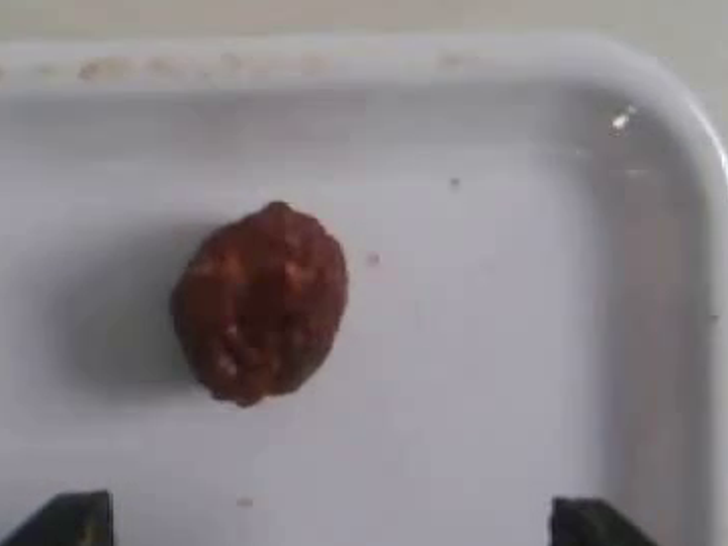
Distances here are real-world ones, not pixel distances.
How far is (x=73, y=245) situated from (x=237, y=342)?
3.0cm

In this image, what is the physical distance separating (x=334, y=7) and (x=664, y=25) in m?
0.052

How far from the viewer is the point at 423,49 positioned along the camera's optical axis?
145mm

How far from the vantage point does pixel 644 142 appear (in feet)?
0.502

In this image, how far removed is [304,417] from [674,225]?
0.210ft

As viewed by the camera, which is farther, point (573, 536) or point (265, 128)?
point (265, 128)

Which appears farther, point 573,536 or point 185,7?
point 185,7

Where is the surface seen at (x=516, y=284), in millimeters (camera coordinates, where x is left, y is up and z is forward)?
(-24, -2, 154)

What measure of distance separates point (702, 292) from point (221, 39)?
3.25 inches

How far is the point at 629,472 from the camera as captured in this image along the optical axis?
0.162 meters

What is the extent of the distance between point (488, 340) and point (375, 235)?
25mm

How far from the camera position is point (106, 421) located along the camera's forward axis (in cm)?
14.1

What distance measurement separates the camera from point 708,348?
15.9cm

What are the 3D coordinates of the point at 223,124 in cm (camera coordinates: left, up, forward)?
(2.0, 2.1, 14.1)

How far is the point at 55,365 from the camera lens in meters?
0.138

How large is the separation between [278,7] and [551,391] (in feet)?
0.236

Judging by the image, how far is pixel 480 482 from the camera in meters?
0.156

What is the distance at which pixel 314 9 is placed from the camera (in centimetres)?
14.4

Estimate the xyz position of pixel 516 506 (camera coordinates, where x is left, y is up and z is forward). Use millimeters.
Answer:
(-24, -37, 158)

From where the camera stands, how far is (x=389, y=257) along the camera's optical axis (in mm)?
149
